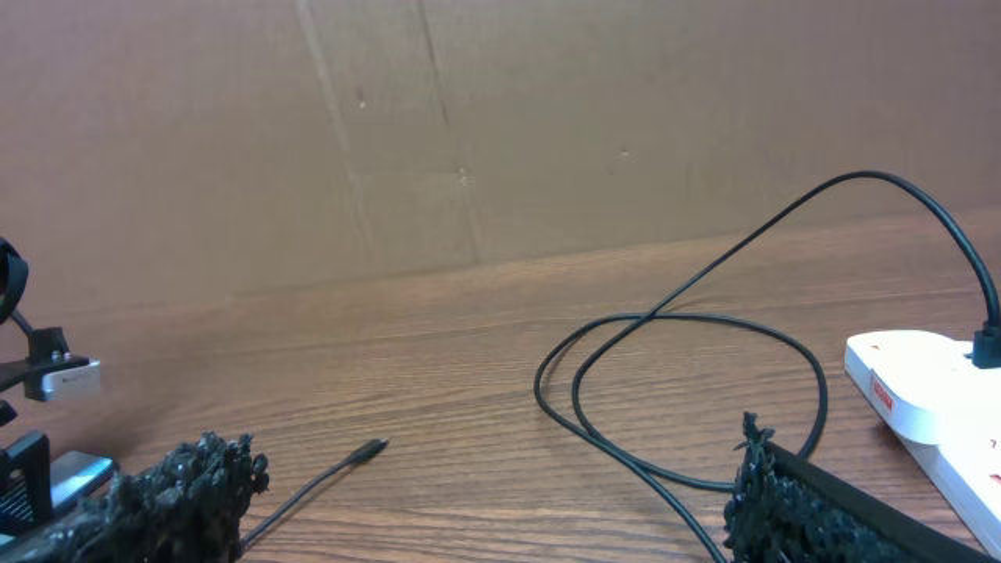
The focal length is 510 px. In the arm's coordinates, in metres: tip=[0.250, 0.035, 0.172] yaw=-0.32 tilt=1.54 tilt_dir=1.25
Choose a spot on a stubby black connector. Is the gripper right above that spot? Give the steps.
Stubby black connector: at (989, 337)
Spot straight below the gripper: below the image
Gap right in the image ≈ 0.241 m
Gap up in the image ≈ 0.157 m
Image right, in the arm's axes = (cos(yaw), sin(yaw)) = (cos(-0.32), sin(-0.32)) = (0.949, -0.315)
Image up, in the arm's axes = (-sin(yaw), cos(yaw)) = (0.315, 0.949)
Move = gap right × image right + gap up × image up = 0.241 × (0.949, -0.315) + 0.157 × (0.315, 0.949) = (0.278, 0.073) m
New position = tip + move = (0.250, 0.035) + (0.278, 0.073) = (0.528, 0.108) m
Length of the move = √(0.278² + 0.073²) = 0.287 m
Lined up (within 0.02 m)? 0.287 ≥ 0.02, so no
